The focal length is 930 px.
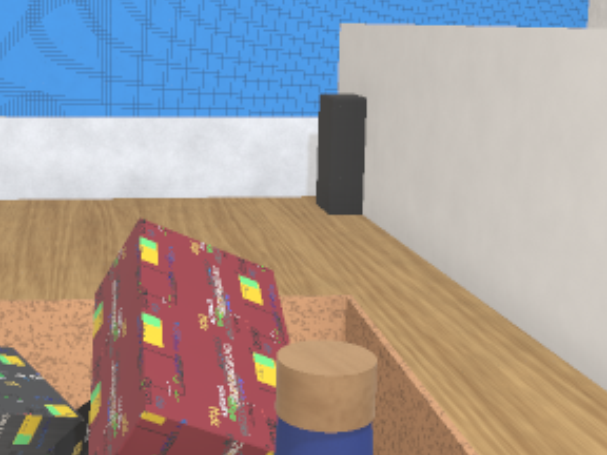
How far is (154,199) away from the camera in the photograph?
1715 millimetres

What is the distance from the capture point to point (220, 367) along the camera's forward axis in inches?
19.25

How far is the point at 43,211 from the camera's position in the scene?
157.3 centimetres

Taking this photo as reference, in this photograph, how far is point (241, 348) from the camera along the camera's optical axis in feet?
1.683

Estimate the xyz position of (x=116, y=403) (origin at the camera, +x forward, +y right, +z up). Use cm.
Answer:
(47.1, -9.4, -8.8)

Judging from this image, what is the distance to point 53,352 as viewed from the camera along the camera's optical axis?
2.297 feet

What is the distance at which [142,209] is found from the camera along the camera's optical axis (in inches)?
63.69

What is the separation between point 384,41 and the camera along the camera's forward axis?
1.492 m

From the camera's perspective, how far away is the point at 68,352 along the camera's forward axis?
70.2 centimetres

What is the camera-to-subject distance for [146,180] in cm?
171.3
